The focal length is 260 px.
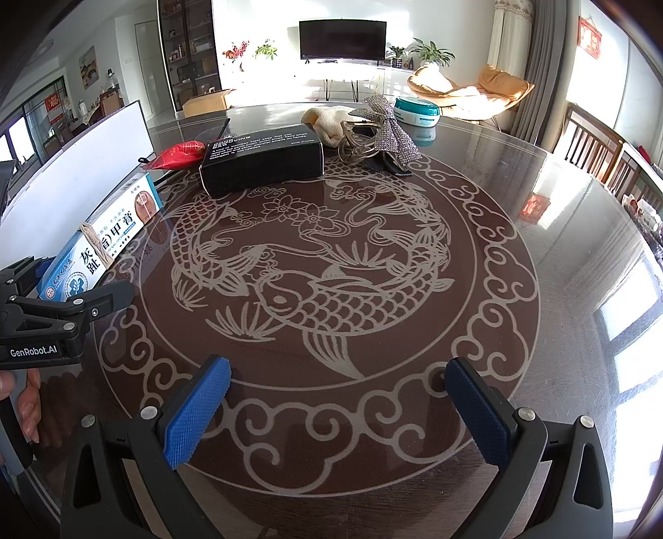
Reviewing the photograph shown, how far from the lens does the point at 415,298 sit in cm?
13.7

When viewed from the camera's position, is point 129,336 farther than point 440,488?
Yes

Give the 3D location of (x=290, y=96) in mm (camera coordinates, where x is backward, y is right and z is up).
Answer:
(-2149, -485, 1999)

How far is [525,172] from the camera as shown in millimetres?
252

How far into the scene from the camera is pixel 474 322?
0.127 m

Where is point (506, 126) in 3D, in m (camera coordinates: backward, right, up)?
(-1.689, 1.652, 1.529)

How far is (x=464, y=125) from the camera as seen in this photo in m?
0.341

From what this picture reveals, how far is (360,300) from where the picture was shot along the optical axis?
136 millimetres

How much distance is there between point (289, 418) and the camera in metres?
0.100

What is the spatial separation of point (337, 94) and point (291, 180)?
2564 millimetres

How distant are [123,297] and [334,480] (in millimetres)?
160

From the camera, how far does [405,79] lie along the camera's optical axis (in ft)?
5.990

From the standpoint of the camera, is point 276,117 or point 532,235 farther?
point 276,117

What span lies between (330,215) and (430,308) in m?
0.095

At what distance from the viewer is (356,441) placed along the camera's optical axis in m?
0.094

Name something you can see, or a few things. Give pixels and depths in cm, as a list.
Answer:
- sparkly bow clip (385, 132): 18.4 cm
- teal tin (416, 110): 28.7 cm
- cream cloth (327, 120): 20.6 cm

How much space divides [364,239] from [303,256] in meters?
0.041

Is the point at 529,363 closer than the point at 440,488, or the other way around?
the point at 440,488
